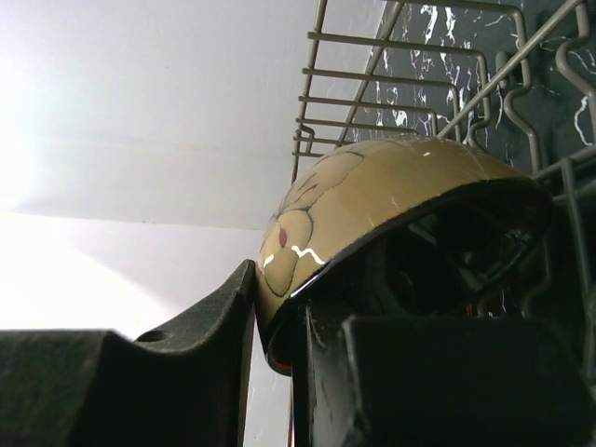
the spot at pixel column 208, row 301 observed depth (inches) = 3.9
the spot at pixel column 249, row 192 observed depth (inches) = 34.8
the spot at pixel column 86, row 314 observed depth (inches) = 39.6
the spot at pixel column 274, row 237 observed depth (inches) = 4.7
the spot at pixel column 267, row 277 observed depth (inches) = 4.5
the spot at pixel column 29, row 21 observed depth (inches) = 18.2
